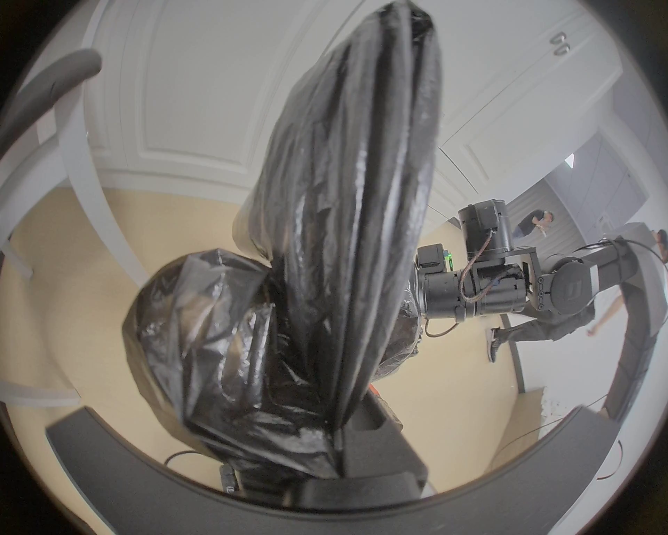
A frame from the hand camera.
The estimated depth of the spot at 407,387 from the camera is 53.2 cm.
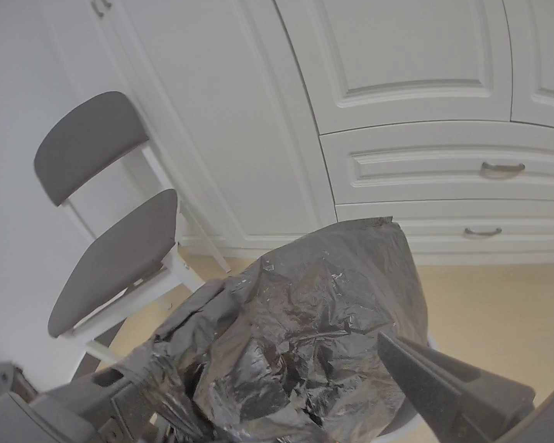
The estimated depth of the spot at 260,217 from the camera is 64.0 cm.
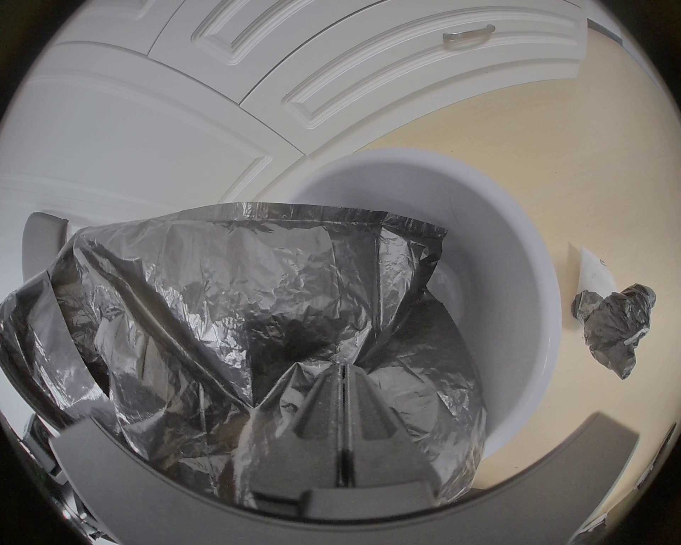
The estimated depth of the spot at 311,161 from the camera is 39.9 cm.
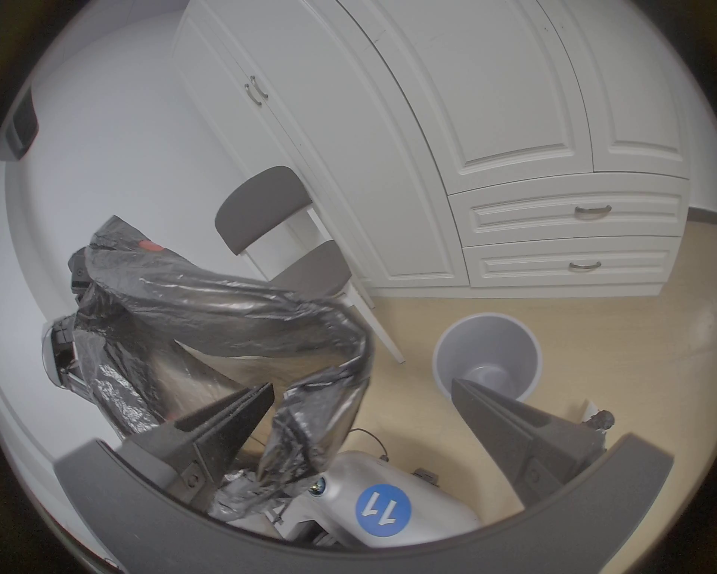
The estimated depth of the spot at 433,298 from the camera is 84.1 cm.
